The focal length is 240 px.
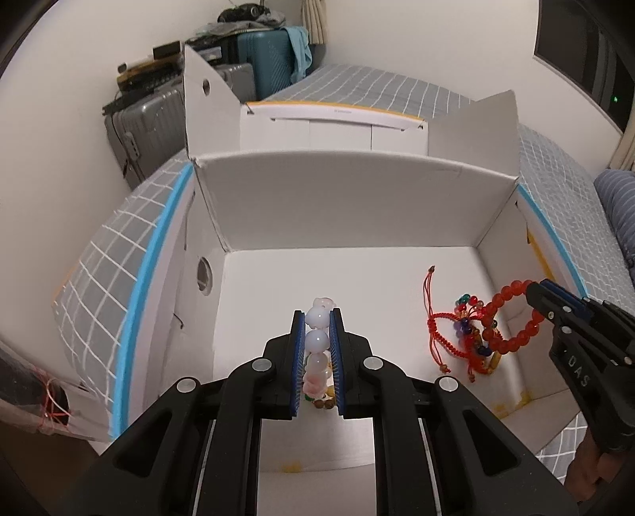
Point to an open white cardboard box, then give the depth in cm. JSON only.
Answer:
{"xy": [349, 198], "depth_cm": 21.3}

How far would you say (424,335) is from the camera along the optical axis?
0.697 ft

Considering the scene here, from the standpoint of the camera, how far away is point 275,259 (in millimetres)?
256

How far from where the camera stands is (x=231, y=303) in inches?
8.84

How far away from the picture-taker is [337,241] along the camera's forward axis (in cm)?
26.0

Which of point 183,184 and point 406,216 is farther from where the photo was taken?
point 406,216

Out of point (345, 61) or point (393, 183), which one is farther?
point (345, 61)

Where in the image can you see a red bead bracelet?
[512,317]

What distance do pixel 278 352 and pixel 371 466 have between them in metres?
0.158

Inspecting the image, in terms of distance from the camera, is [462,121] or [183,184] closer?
[183,184]

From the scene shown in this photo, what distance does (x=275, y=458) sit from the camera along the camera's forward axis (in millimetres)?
146

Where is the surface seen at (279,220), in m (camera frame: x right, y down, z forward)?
(-0.035, -0.038, 0.228)

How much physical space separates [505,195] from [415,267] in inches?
5.62

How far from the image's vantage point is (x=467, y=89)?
28.77 inches

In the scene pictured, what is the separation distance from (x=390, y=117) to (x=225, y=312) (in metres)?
0.407

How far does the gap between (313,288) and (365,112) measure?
1.066 ft

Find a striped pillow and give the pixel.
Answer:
(619, 214)

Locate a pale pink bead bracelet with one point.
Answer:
[316, 341]

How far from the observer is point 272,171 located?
18.4 centimetres

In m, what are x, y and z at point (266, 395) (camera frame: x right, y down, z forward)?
(-0.015, 0.041, 0.065)

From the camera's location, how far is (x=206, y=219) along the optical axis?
0.203 meters
